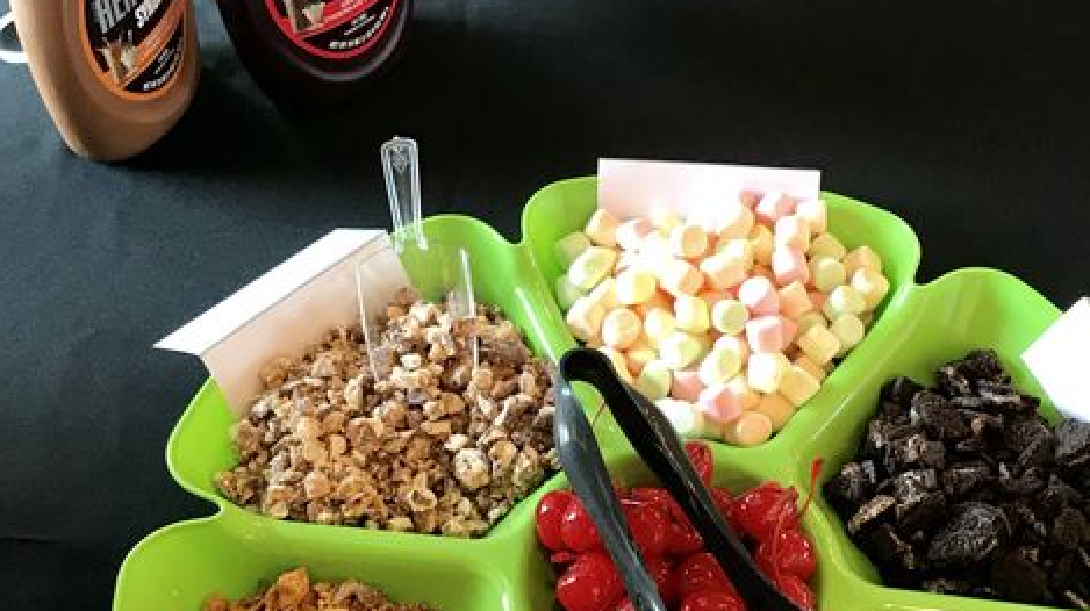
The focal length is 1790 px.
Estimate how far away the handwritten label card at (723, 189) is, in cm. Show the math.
Endpoints: (597, 191), (821, 198)
Actual size ≈ 12.5 cm
Apparent size = √((821 - 597)² + (198 - 191)²) = 224 px
Distance = focal length × actual size / apparent size = 1790 × 12.5 / 224 = 99.9 cm
